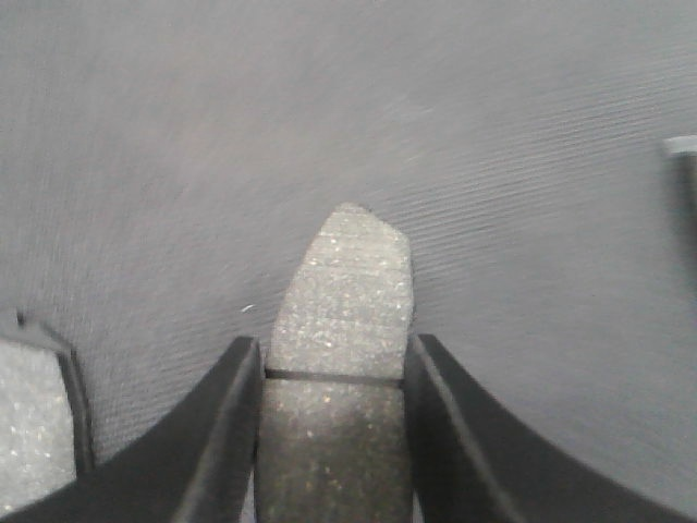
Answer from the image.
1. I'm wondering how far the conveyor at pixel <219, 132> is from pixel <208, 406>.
146 mm
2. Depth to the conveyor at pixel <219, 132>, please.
213 mm
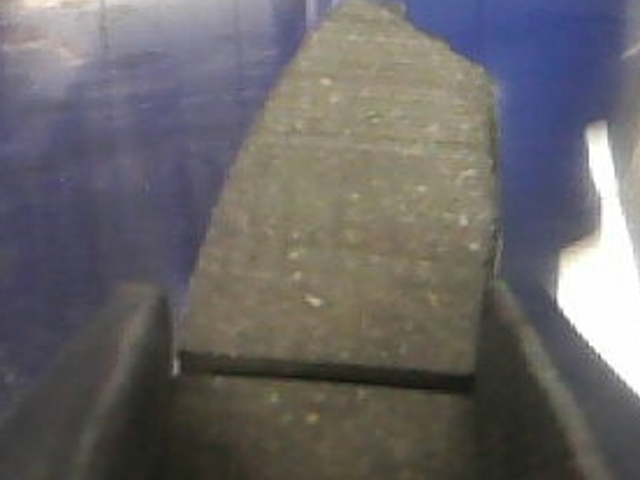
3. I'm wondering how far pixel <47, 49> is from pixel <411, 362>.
433 mm
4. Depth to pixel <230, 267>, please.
120 mm
